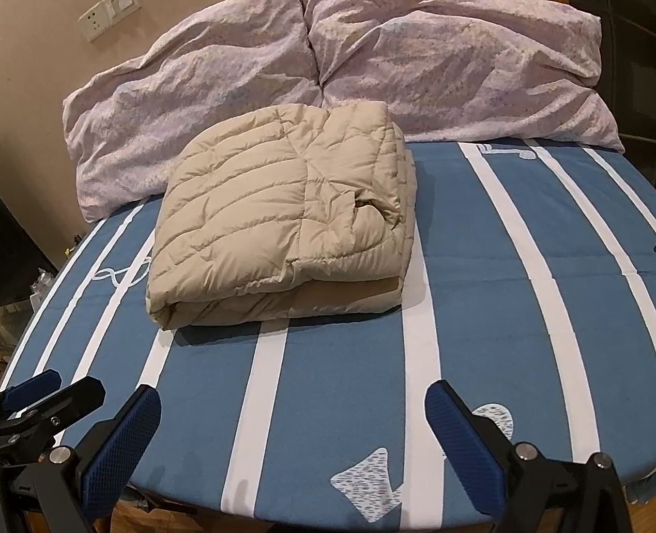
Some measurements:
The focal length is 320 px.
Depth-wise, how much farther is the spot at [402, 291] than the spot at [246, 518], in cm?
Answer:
11.4 centimetres
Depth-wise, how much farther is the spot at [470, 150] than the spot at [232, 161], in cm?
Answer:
10.5 centimetres
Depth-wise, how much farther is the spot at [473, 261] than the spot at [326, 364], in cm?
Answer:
4.2 centimetres
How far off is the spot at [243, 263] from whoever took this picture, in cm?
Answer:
25.0 centimetres
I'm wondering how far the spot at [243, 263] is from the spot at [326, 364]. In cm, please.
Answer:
10.6 centimetres
